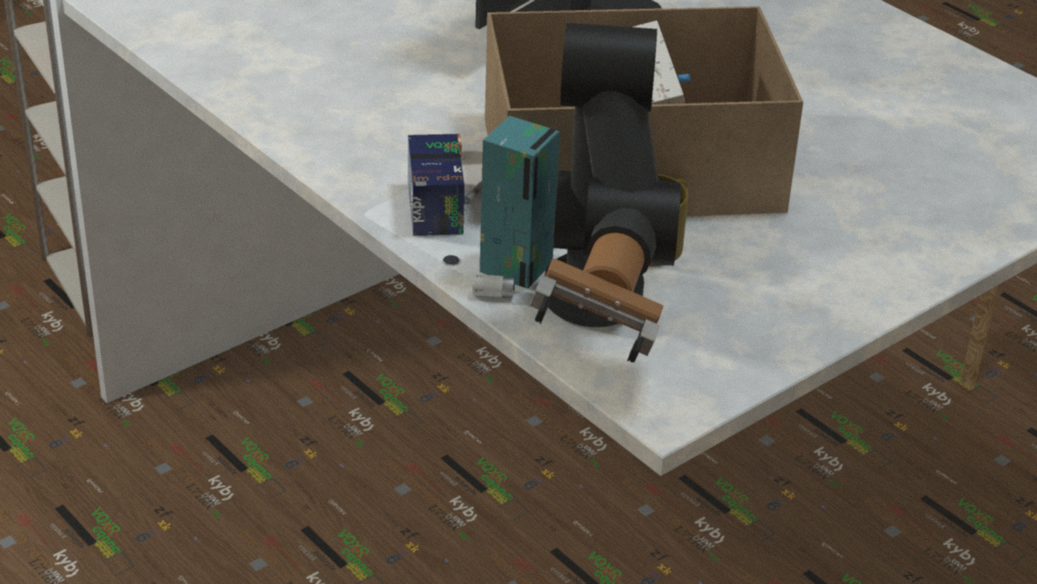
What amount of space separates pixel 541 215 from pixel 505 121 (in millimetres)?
123

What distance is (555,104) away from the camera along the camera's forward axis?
2638 mm

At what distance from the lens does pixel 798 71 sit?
2.787 metres

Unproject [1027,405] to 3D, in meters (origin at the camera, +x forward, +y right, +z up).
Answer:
(3.460, 0.946, -0.211)

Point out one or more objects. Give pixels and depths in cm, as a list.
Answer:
- battery [493,285]: 228.8 cm

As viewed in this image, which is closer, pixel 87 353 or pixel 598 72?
pixel 598 72

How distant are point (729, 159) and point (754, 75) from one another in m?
0.244

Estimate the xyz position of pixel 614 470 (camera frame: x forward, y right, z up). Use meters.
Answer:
(3.277, 0.169, -0.315)

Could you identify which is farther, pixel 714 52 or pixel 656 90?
pixel 714 52

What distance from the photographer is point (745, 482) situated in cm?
326.5

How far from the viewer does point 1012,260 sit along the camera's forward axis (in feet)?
7.896

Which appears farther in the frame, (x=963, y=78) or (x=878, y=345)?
(x=963, y=78)

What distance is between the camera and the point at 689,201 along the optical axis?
245.0cm

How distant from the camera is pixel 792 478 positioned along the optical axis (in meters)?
3.277

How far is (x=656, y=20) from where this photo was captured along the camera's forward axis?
8.448 ft

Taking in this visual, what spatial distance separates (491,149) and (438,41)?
637 mm

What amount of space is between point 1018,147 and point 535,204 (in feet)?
2.582

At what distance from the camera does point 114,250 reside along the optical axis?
10.562 ft
